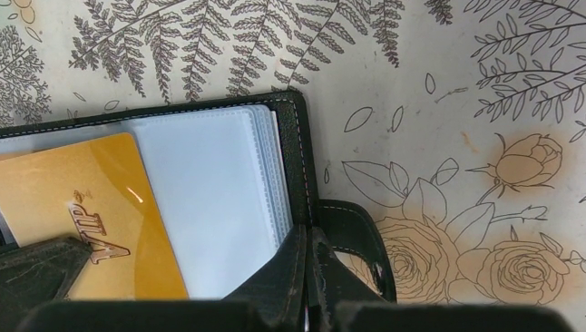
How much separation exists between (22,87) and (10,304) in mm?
101

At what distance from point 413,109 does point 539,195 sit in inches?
1.92

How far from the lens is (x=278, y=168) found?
0.146 meters

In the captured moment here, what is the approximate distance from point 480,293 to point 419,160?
0.054 m

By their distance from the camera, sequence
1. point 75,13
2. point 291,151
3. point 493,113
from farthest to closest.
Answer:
point 75,13
point 291,151
point 493,113

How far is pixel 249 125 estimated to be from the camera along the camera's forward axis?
0.143m

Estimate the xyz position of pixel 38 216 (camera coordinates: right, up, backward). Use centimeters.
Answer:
(-10.1, -2.0, -15.8)

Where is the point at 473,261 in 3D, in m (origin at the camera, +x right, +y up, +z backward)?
(0.064, -0.034, -0.135)

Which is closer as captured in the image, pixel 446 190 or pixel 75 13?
pixel 446 190

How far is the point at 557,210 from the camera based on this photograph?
0.120m

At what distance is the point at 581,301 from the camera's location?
12.4 cm

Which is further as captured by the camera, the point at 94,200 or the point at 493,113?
the point at 94,200

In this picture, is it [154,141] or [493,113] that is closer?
[493,113]

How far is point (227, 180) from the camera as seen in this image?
5.98 inches

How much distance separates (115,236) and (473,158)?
0.465 ft

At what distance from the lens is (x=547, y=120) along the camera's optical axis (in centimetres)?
11.5

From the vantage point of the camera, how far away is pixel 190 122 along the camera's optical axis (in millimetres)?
150

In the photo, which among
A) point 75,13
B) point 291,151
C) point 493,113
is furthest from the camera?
point 75,13

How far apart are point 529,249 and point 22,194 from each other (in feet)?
0.617

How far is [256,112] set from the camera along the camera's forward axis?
5.64 inches

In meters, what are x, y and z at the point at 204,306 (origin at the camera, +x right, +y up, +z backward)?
(-0.008, -0.012, -0.034)

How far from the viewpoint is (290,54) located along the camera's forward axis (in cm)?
14.0

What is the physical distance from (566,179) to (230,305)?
0.404 feet
